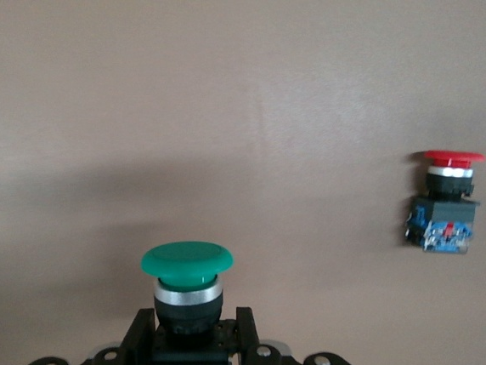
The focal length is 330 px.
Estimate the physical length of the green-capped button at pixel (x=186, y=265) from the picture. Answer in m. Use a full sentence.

In real life, the green-capped button at pixel (x=186, y=265) is about 0.037 m long.

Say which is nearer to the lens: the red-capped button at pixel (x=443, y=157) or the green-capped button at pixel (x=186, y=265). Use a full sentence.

The red-capped button at pixel (x=443, y=157) and the green-capped button at pixel (x=186, y=265) differ in depth, and the closer of them is the green-capped button.

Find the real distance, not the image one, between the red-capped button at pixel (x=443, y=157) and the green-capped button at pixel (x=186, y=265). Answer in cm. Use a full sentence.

The segment joining the red-capped button at pixel (x=443, y=157) and the green-capped button at pixel (x=186, y=265) has a length of 21.8 cm.

